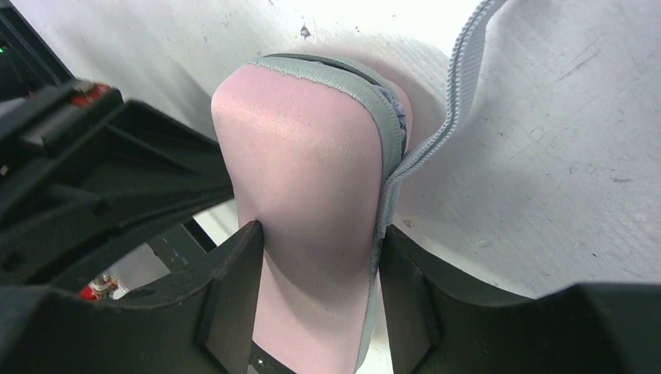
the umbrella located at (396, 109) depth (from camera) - 11.1 cm
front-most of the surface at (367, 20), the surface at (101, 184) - the surface at (367, 20)
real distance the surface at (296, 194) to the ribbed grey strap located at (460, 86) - 6.3 cm
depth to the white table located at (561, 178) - 10.7 cm
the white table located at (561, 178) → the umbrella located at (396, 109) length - 5.7 cm
